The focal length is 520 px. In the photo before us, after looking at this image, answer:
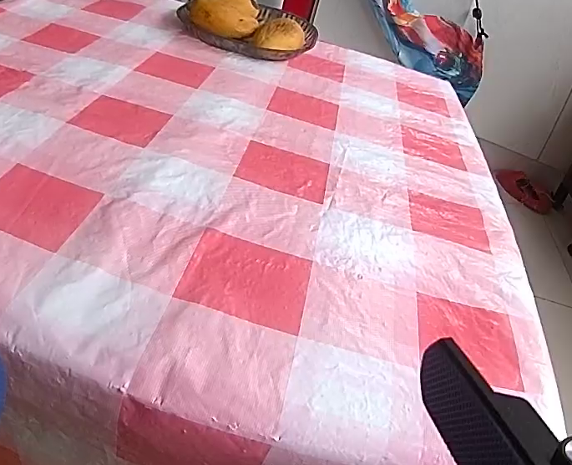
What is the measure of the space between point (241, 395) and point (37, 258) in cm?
10.5

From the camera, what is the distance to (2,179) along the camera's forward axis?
0.237m

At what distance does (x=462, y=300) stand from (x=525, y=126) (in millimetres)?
1355

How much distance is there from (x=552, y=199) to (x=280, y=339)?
1480 millimetres

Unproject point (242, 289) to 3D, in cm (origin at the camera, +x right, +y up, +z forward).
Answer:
(-1.9, -2.6, 22.9)

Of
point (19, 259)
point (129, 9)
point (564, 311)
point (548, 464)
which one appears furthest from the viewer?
point (564, 311)

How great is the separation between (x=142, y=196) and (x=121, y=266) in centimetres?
5.5

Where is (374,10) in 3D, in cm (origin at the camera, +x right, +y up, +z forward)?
(24.3, 56.5, 123.1)

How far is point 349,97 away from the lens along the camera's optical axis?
0.456 m

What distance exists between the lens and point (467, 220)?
1.092 ft

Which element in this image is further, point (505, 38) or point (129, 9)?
point (505, 38)

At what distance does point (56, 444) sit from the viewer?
0.205 meters

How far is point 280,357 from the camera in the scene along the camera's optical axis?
0.664ft

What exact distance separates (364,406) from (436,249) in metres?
0.130

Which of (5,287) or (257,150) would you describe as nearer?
(5,287)

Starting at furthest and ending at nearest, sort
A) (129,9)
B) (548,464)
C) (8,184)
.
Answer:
1. (129,9)
2. (8,184)
3. (548,464)

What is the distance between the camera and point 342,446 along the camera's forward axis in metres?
0.177

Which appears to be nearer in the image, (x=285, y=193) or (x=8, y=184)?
(x=8, y=184)

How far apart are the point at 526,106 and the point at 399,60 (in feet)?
1.420

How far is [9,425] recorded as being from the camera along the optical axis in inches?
8.03

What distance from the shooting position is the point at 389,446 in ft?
0.596

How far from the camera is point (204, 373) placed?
18.6cm

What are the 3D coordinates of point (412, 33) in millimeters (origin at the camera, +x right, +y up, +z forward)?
(336, 500, 1226)
